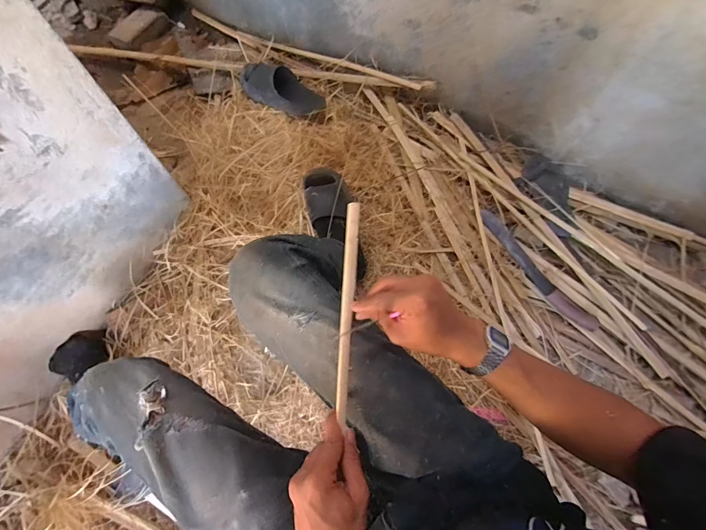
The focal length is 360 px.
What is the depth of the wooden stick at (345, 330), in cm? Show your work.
Edges: (354, 202), (339, 425)
Real size ~ 27.3 cm
Apparent size = sqrt((354 - 339)**2 + (425 - 202)**2) = 224 px
Depth = focal length * real size / apparent size = 360 * 27.3 / 224 = 43.9 cm
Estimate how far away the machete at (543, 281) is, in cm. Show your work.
Edges: (480, 213), (594, 330)
Real size ~ 42.0 cm
Apparent size = sqrt((594 - 480)**2 + (330 - 213)**2) = 163 px
Depth = focal length * real size / apparent size = 360 * 42.0 / 163 = 92.8 cm
